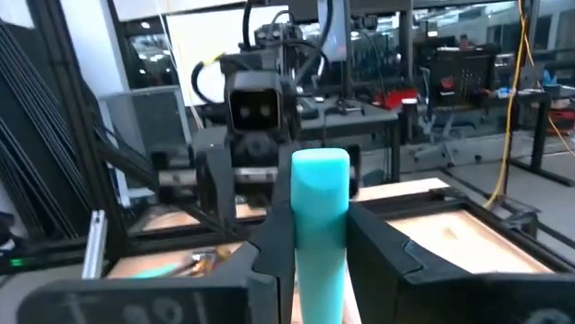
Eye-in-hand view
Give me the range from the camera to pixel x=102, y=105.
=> Somewhere near 175.1 centimetres.
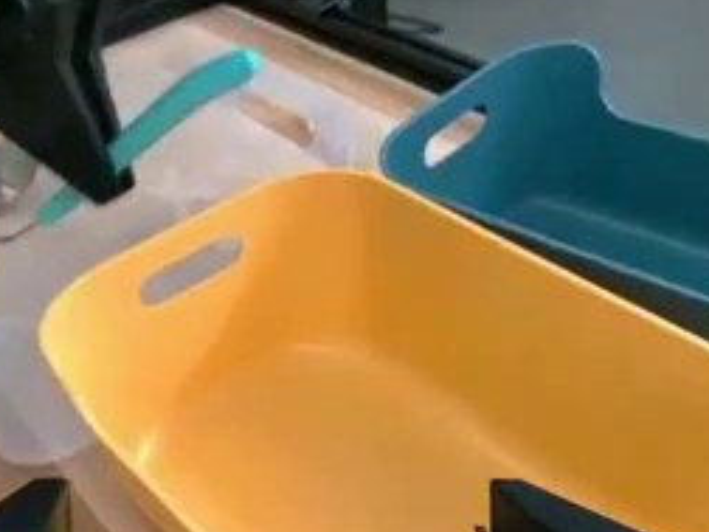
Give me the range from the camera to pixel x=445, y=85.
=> Somewhere near 57.5 centimetres.
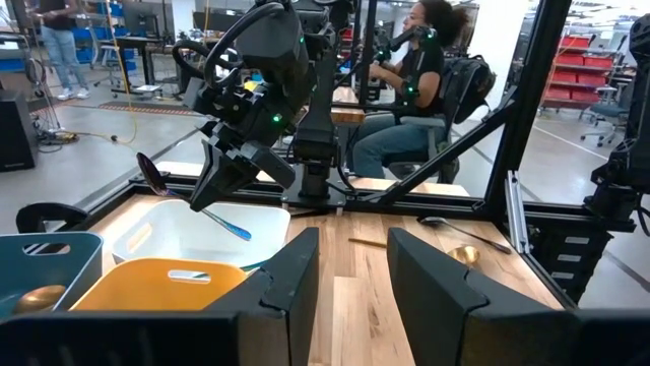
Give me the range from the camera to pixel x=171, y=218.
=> Somewhere near 48.2 centimetres.
